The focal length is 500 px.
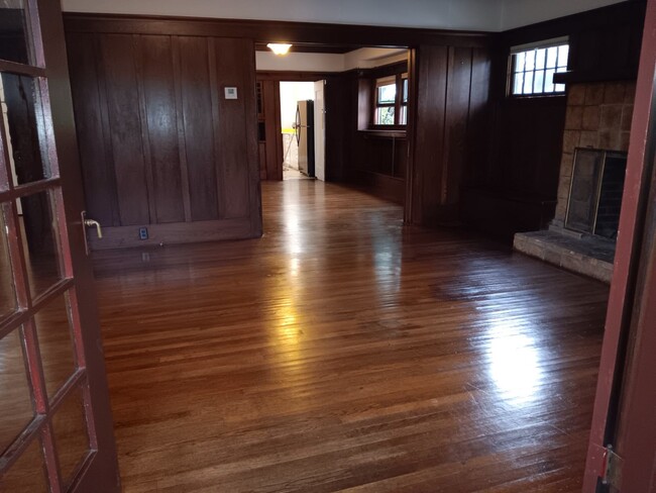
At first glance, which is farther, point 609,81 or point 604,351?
point 609,81

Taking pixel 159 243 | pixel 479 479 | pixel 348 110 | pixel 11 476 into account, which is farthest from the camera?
pixel 348 110

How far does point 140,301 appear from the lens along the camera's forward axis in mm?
3988

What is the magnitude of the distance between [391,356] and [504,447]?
3.12ft

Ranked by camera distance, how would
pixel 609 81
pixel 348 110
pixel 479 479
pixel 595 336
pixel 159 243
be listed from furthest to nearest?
pixel 348 110
pixel 159 243
pixel 609 81
pixel 595 336
pixel 479 479

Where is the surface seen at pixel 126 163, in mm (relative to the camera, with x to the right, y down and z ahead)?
(-2245, -929, 5531)

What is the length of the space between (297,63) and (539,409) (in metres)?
9.22

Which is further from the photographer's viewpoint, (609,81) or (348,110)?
(348,110)

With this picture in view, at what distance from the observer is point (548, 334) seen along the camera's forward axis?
3314mm

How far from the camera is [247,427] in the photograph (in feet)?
7.64

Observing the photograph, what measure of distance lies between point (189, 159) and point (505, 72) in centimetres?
408

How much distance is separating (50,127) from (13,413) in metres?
1.02

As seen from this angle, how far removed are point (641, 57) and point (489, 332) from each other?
2.62 metres

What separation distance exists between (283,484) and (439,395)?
1008mm

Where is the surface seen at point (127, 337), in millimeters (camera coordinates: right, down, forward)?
(-1336, 609, 3309)

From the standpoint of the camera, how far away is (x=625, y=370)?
3.50 ft

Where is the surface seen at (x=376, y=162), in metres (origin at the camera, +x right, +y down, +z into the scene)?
(0.97, -1.68, 9.86)

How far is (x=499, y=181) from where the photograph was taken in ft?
21.6

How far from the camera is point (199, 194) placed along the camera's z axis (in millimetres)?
5824

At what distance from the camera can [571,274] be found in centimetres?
459

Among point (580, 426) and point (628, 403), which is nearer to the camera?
point (628, 403)

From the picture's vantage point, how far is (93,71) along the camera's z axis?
5.20 m

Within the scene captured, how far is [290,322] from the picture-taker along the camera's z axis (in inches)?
139
